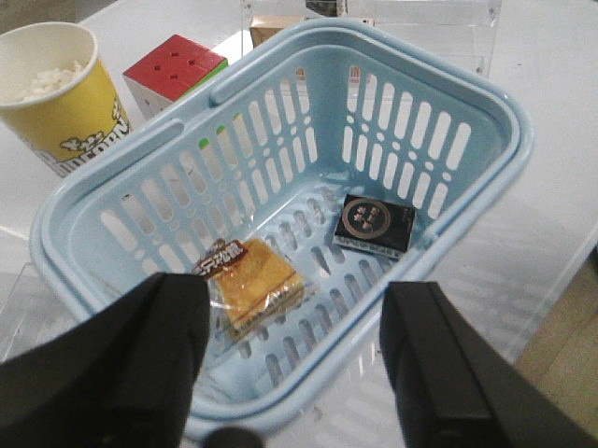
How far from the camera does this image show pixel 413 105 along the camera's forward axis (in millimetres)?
391

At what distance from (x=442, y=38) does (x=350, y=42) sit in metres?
0.325

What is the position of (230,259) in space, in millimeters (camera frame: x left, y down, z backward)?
(63, 51, -414)

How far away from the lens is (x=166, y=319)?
3.74 inches

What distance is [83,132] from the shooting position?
1.446 ft

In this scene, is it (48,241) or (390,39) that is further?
(390,39)

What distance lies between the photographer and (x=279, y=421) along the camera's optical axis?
0.225 m

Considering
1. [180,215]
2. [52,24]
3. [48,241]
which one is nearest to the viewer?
[48,241]

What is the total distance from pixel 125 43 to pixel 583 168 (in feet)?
2.154

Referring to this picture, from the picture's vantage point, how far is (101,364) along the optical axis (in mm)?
77

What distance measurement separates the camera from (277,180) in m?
0.488

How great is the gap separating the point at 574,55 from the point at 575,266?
32.4cm

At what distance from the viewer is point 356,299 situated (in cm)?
44.2

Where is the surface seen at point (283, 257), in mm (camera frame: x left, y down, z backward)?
(17, 56, -476)

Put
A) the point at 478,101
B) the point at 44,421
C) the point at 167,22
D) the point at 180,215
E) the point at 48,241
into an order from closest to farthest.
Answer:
1. the point at 44,421
2. the point at 48,241
3. the point at 478,101
4. the point at 180,215
5. the point at 167,22

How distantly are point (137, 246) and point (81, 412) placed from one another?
0.332 metres

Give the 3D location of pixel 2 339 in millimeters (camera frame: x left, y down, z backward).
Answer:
(296, 136, -460)

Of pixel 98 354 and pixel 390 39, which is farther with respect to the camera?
pixel 390 39

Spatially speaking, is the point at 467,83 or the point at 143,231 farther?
the point at 143,231

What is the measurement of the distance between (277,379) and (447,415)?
359 millimetres

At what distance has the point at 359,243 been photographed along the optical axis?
1.506 ft

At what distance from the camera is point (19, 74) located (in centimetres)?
45.7

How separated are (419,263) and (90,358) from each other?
21.5 centimetres
